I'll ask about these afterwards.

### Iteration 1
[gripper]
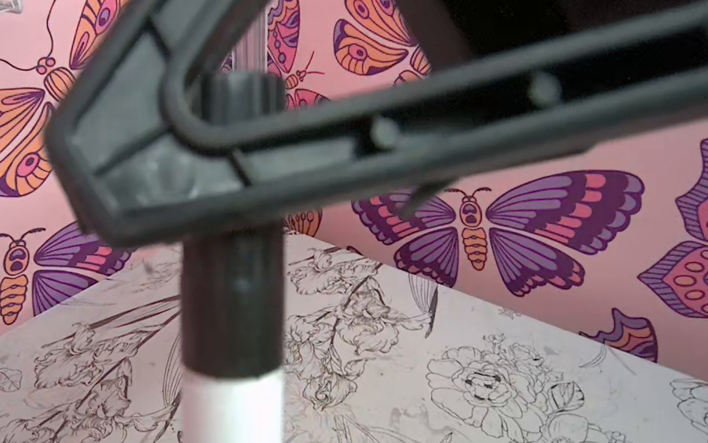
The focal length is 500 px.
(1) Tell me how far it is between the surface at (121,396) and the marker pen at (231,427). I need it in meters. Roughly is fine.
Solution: 0.45 meters
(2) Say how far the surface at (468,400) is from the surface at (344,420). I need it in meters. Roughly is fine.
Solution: 0.12 meters
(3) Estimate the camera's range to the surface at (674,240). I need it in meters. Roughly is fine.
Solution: 0.59 meters

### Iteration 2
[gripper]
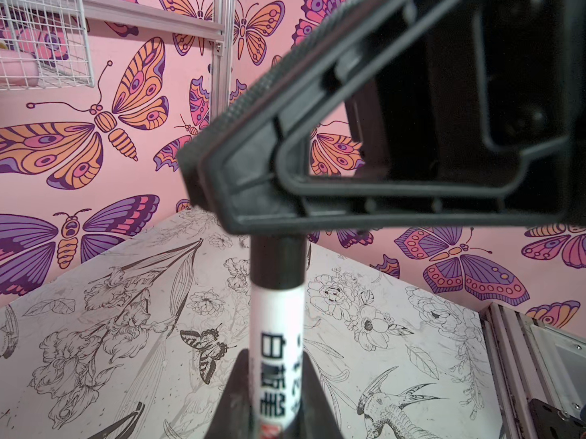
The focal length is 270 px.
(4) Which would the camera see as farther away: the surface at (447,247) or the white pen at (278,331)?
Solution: the surface at (447,247)

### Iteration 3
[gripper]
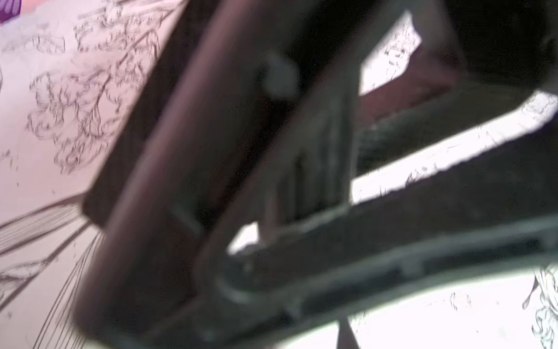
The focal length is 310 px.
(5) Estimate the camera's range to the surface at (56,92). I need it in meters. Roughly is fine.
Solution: 0.36 meters

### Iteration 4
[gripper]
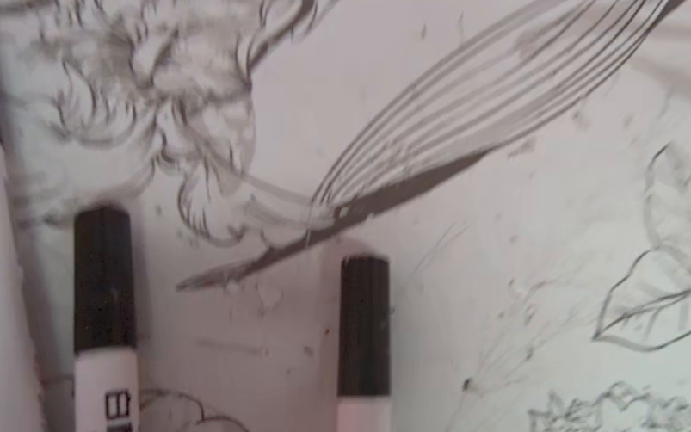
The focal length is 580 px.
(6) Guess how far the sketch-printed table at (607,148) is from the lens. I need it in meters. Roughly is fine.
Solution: 0.18 meters
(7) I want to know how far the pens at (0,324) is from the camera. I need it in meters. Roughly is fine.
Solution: 0.15 meters
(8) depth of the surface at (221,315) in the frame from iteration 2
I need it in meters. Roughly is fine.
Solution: 0.45 meters
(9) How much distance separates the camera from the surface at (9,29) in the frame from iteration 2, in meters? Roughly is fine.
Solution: 0.29 meters
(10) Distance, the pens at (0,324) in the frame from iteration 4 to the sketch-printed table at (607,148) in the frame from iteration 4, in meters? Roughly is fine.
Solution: 0.17 meters
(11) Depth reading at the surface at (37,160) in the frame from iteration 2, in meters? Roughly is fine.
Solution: 0.38 meters
